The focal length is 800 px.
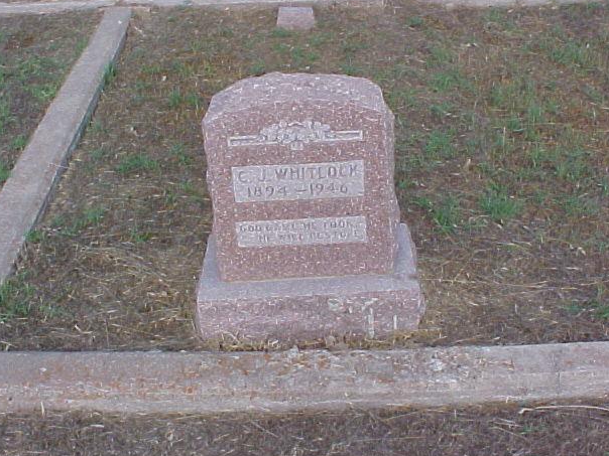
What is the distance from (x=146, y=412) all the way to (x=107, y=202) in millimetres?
1383

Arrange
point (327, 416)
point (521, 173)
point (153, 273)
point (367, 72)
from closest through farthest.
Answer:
point (327, 416)
point (153, 273)
point (521, 173)
point (367, 72)

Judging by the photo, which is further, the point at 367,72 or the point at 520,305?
the point at 367,72

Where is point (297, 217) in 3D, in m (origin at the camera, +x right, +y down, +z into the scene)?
(-0.02, -0.03, 2.77)

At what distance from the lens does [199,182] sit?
12.8 ft

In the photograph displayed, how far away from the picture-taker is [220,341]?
2.89m

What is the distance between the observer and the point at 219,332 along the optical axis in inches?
113

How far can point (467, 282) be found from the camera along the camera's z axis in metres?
3.16

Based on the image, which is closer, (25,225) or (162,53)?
(25,225)

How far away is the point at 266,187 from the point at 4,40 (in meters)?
3.76

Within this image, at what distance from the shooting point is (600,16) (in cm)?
573

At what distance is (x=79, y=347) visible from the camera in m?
2.91

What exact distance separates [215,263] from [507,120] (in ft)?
6.99

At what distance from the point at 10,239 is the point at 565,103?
3076 mm

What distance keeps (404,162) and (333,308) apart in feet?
4.60

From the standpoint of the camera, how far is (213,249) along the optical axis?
3077 millimetres

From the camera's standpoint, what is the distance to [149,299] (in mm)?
3119

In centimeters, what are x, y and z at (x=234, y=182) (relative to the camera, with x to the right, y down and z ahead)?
(-23, -15, 269)

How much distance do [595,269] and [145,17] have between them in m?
4.07

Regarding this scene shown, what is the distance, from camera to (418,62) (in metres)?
5.21

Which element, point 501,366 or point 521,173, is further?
point 521,173

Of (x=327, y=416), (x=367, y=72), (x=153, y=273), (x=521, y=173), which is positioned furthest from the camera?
(x=367, y=72)

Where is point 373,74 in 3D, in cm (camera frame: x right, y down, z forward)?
(43, -97, 506)
